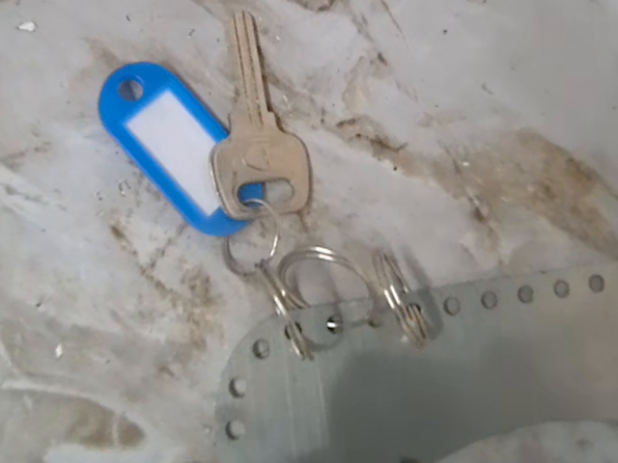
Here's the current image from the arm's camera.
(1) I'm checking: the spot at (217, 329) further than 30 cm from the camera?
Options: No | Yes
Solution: No
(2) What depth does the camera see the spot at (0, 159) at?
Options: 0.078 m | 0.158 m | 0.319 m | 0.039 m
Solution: 0.158 m
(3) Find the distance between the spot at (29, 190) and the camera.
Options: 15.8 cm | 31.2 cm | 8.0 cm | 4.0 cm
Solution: 15.8 cm
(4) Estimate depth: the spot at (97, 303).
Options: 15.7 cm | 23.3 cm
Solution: 15.7 cm
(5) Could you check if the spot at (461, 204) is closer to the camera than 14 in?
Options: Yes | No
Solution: Yes
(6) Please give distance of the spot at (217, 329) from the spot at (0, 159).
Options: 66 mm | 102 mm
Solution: 66 mm
